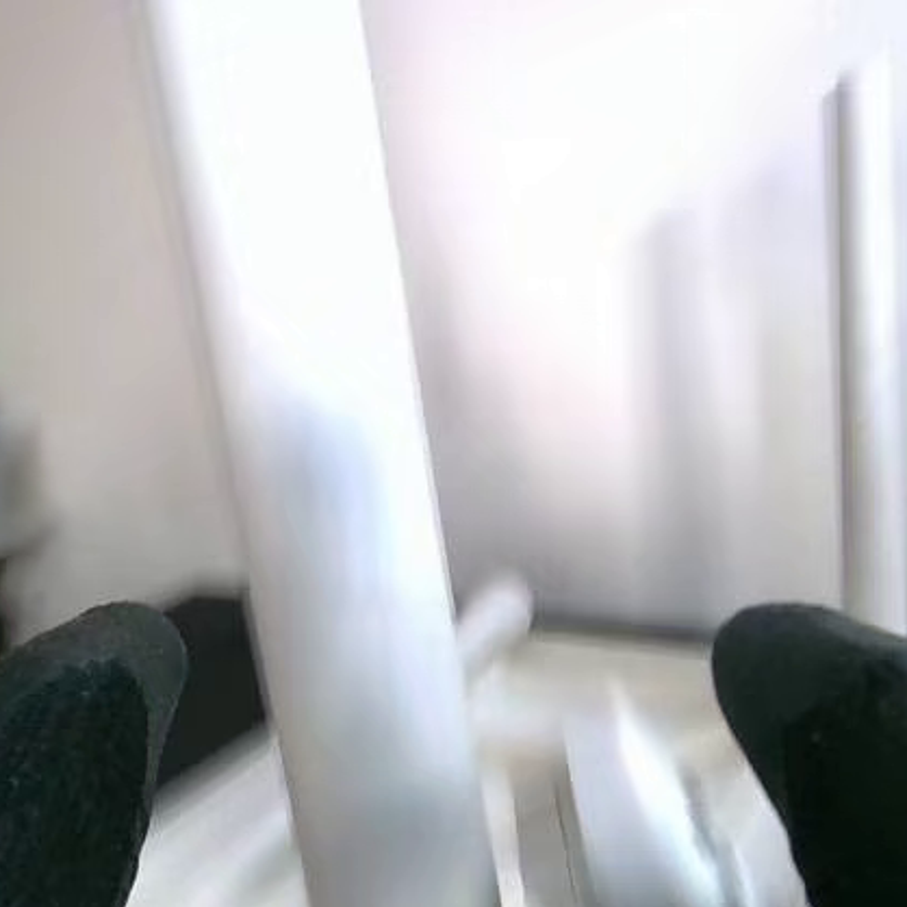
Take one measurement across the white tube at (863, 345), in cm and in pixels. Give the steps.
Actual size ≈ 3.2 cm
Opposite edges: (838, 346), (894, 344)
Size in pixels = √((894 − 838)² + (346 − 344)²) = 56 px
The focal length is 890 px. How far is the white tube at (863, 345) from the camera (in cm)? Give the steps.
Depth = focal length × actual size ÷ size in pixels = 890 × 3.2 ÷ 56 = 50.9 cm
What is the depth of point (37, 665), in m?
0.076
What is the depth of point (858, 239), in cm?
52.0
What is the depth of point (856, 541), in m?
0.558
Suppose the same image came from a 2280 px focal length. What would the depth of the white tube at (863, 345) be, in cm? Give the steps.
Depth = focal length × actual size ÷ size in pixels = 2280 × 3.2 ÷ 56 = 130.3 cm
